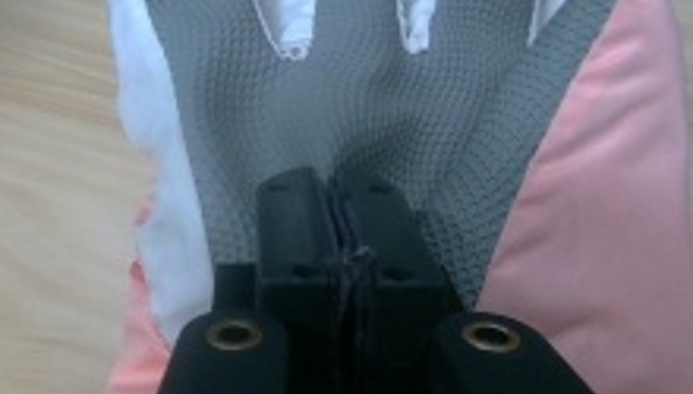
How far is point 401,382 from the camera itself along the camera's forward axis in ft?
0.26

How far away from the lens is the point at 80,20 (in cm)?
30.9

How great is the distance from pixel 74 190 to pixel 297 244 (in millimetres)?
192

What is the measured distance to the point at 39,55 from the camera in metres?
0.30

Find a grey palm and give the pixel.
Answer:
(407,58)

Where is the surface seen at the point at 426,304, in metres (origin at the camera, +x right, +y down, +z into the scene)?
(0.009, 0.012, 0.078)

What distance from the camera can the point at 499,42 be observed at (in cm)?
14.6

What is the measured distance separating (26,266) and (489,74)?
0.577 ft

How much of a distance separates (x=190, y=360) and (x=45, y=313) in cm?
18.0

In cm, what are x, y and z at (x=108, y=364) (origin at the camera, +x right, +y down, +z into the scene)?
(-7.6, 5.3, 21.0)

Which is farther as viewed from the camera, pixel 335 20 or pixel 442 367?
pixel 335 20

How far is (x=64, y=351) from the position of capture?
0.21 metres

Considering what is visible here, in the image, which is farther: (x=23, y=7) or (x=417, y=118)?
(x=23, y=7)

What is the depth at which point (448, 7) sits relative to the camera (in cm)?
14.7

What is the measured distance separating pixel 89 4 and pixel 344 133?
0.775ft

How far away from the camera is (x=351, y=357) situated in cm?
8.2

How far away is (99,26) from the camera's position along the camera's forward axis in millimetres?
306

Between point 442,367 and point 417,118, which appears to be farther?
point 417,118
